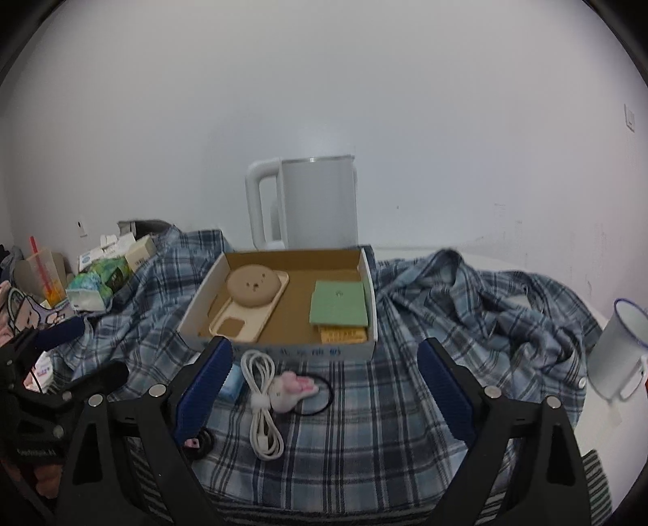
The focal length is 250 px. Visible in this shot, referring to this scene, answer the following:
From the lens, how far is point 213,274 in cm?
36.4

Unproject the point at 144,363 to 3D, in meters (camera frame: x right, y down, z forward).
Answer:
(-0.244, 0.127, 0.258)

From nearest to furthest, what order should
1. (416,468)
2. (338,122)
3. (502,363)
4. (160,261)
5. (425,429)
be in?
(416,468) → (425,429) → (502,363) → (160,261) → (338,122)

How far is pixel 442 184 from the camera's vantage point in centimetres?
46.1

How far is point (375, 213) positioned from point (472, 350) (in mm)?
350

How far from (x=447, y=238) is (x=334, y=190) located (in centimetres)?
30.2

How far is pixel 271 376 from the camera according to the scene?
227mm

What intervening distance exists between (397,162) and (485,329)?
35.5cm

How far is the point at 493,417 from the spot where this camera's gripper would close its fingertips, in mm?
93

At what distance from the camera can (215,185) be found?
0.519 meters

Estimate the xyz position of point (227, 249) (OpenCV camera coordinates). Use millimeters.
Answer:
(-192, -42, 475)

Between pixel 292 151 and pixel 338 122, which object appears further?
pixel 292 151

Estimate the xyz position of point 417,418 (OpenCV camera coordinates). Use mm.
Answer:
(89, 142, 194)

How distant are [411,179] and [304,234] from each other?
25.3cm

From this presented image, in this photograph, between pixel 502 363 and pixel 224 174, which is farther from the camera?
pixel 224 174

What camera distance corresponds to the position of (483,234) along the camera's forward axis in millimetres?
497

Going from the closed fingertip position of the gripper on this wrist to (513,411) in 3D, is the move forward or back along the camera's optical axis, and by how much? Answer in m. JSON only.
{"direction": "back", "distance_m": 0.079}

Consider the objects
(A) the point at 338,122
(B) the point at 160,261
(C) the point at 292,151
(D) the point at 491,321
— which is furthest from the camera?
(C) the point at 292,151

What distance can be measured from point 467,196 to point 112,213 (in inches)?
39.70

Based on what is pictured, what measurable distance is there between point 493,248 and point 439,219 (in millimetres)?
176

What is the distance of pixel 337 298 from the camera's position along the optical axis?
0.322 meters

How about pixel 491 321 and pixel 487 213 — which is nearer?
pixel 491 321

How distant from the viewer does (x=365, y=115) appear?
0.415m

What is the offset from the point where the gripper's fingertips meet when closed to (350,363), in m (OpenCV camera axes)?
(0.030, 0.071, 0.140)

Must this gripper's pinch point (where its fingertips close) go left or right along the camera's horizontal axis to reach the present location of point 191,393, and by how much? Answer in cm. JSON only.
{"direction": "left", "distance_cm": 4.5}

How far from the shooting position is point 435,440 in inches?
6.14

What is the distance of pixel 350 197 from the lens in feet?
1.346
